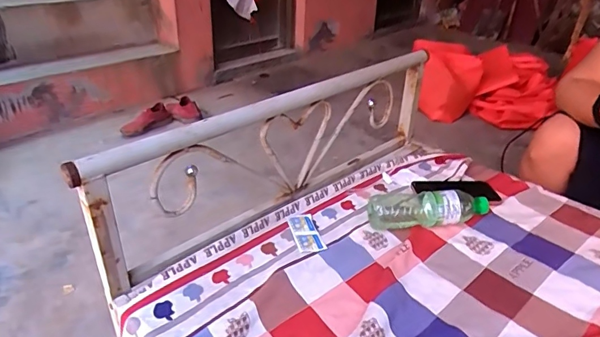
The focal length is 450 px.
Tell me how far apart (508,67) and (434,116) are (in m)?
0.404

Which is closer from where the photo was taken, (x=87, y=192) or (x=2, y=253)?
(x=87, y=192)

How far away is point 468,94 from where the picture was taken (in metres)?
2.037

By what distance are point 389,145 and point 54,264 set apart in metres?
0.896

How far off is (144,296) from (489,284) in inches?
20.36

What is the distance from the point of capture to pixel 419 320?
0.621 meters

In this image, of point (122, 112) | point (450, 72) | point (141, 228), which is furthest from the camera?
point (450, 72)

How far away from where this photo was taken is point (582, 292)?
2.194 ft

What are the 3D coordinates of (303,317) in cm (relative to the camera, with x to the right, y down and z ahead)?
(0.4, 20.9, 62.6)

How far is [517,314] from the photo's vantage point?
63.0 cm

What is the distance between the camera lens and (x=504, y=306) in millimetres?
648

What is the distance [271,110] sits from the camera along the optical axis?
0.738 m

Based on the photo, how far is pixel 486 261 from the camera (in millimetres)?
729

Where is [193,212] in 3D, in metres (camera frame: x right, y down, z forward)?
(-0.339, 0.142, 1.426)

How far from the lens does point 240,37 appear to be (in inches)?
93.33

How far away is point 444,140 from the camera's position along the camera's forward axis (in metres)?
1.937

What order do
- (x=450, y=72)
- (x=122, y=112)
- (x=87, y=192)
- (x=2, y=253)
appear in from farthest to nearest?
(x=450, y=72) → (x=122, y=112) → (x=2, y=253) → (x=87, y=192)

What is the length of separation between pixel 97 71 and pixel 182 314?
1280mm

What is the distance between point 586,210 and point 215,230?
2.258 ft

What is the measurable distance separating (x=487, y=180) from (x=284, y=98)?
491mm

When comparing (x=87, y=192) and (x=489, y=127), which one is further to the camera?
(x=489, y=127)

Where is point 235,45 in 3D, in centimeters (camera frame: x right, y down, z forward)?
(-33.6, -63.8, 231.2)

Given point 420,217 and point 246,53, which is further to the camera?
point 246,53
